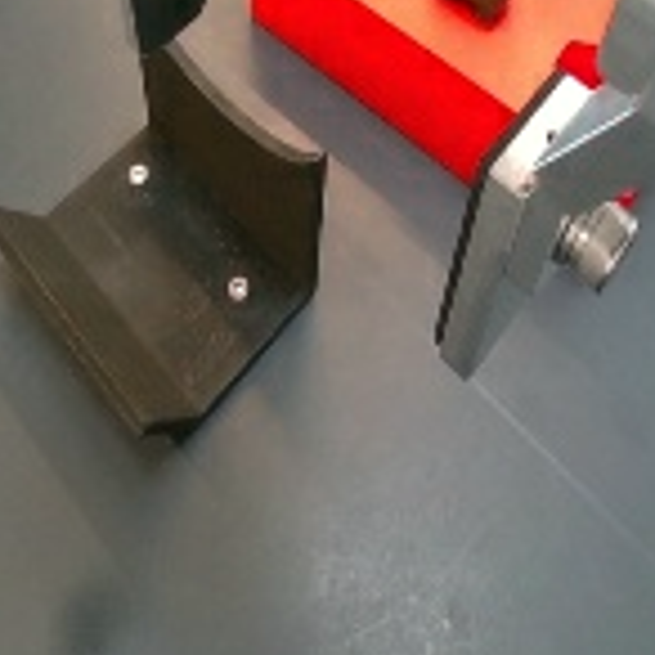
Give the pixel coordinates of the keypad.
No keypad visible

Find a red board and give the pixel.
x=388, y=38

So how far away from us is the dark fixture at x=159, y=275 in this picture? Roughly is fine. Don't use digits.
Three hundred thirty-four millimetres

